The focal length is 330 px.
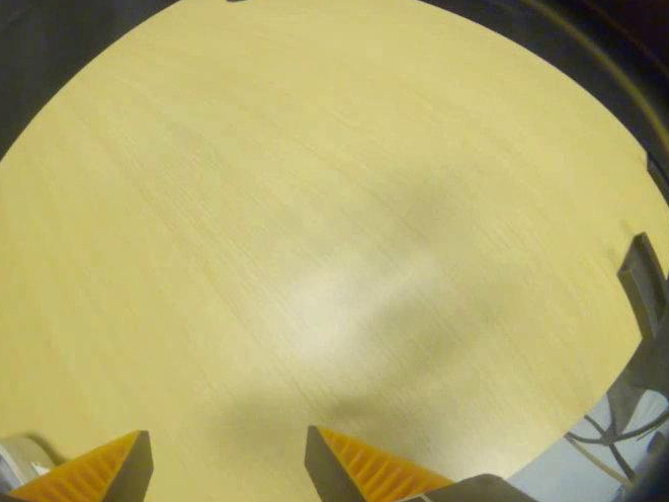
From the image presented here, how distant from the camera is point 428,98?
24.1 centimetres

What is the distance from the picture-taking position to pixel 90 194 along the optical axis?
24.5cm

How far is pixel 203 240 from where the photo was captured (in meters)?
0.220

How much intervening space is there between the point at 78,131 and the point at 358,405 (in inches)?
16.80

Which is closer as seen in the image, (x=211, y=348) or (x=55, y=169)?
(x=211, y=348)

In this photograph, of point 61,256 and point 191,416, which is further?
point 61,256

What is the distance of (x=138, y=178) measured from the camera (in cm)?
24.2

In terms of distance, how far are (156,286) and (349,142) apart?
0.191 m

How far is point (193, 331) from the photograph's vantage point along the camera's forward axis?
0.202 m

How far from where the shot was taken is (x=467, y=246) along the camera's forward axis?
206 mm

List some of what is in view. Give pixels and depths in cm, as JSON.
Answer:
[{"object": "desk", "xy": [302, 231], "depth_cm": 21.6}]

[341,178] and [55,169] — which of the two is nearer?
[341,178]

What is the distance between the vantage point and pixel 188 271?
0.704ft

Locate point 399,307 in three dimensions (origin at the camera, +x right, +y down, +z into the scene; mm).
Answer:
(42, 37, 198)

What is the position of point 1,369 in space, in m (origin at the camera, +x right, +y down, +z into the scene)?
(-0.385, 0.152, 0.205)

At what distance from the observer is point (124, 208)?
235 millimetres

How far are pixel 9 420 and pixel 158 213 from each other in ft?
1.201

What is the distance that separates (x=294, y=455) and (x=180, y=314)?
140 millimetres
